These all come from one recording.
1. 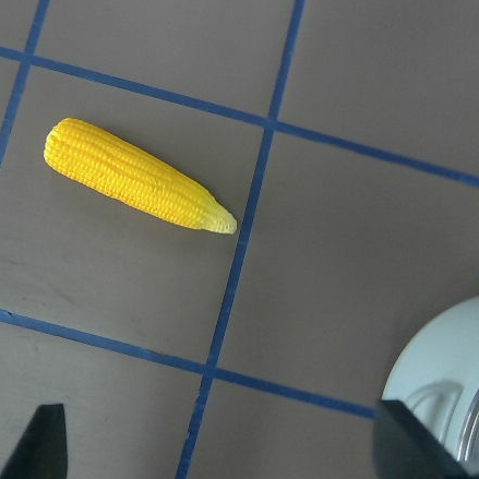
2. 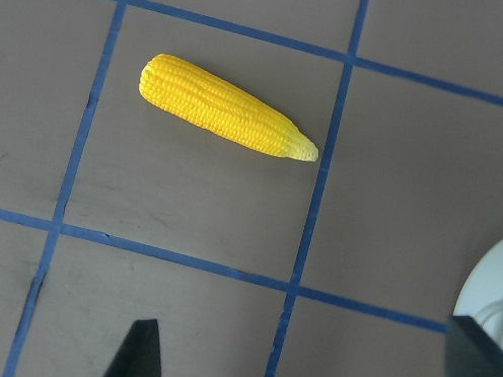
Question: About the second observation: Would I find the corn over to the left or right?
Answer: left

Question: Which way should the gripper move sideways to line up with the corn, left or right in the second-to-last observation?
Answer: left

